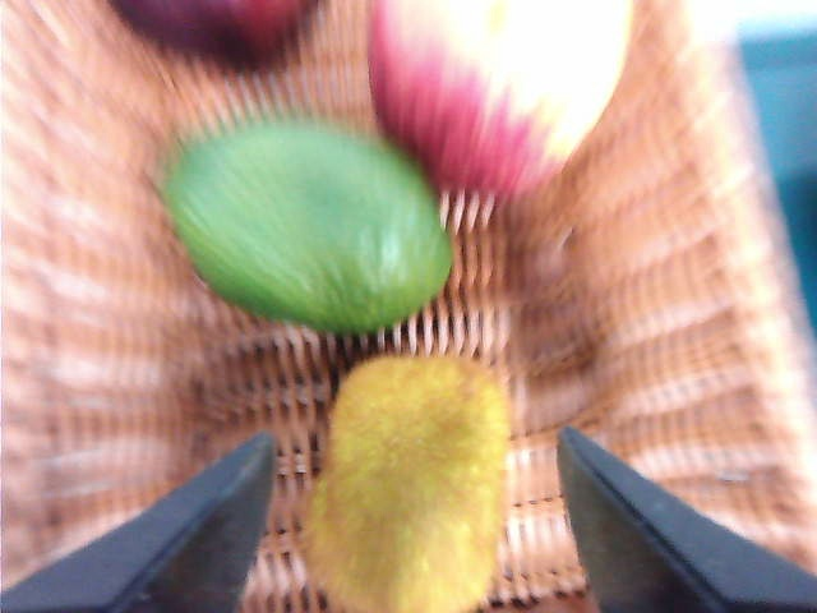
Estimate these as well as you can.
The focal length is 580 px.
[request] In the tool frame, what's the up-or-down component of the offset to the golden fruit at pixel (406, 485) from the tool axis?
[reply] Down by 1.9 centimetres.
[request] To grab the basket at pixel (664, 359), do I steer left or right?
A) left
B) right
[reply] B) right
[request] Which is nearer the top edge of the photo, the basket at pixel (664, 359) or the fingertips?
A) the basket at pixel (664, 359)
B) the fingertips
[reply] A) the basket at pixel (664, 359)
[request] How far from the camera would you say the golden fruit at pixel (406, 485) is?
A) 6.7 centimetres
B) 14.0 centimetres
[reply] B) 14.0 centimetres
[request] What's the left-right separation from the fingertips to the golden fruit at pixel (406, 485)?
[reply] Left by 0.4 centimetres.
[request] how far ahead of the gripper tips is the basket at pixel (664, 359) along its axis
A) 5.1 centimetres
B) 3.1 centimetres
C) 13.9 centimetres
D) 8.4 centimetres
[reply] A) 5.1 centimetres
